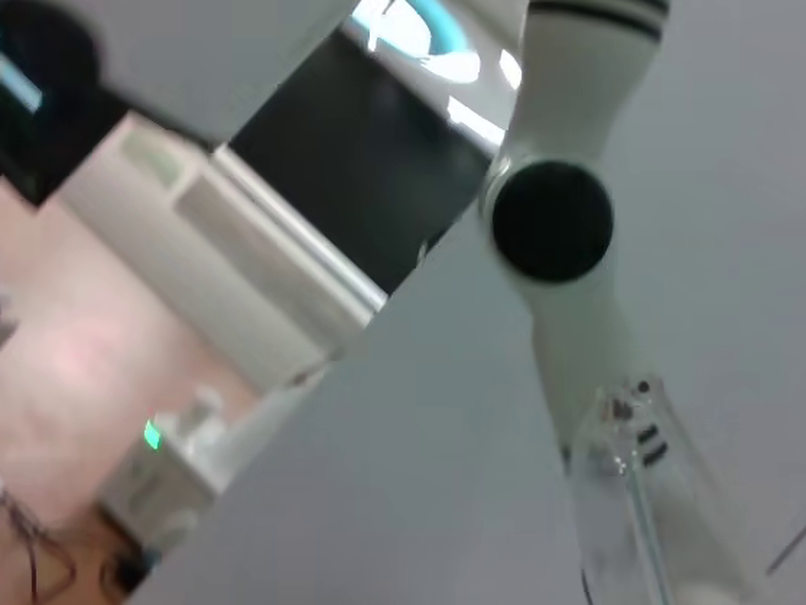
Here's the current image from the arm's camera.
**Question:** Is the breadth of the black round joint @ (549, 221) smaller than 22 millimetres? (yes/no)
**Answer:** no

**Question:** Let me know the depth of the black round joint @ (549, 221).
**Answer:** 0.375 metres

